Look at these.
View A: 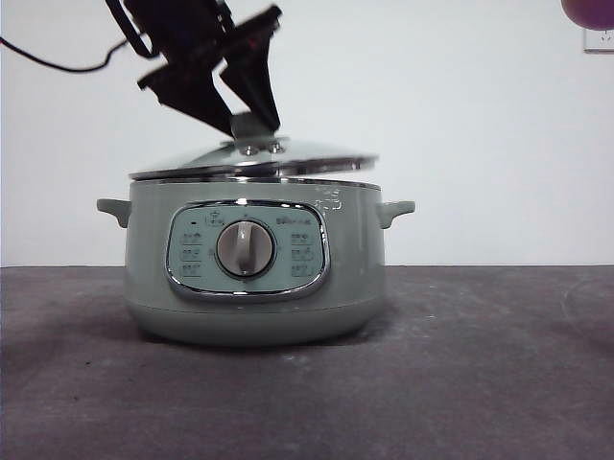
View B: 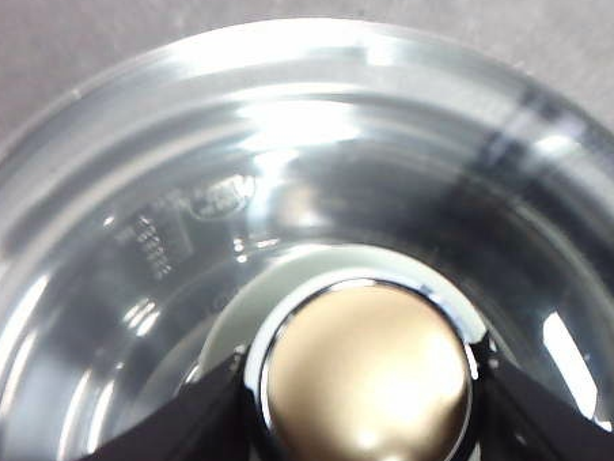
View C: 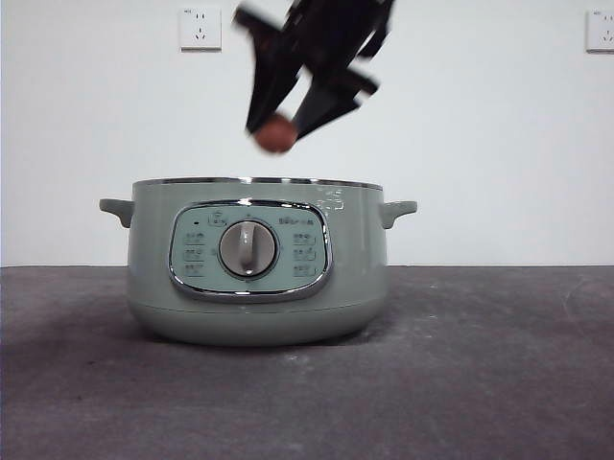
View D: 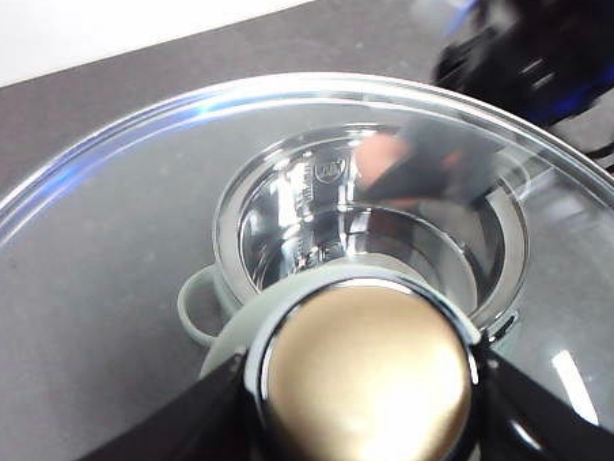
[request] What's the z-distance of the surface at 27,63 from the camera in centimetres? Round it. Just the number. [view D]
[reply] 79
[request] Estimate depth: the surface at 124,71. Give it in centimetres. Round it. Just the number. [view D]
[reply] 83
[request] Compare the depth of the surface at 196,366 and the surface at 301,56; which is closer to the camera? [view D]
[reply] surface at 196,366
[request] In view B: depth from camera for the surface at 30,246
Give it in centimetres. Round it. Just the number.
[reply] 19
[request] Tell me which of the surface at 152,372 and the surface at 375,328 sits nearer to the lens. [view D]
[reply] surface at 375,328
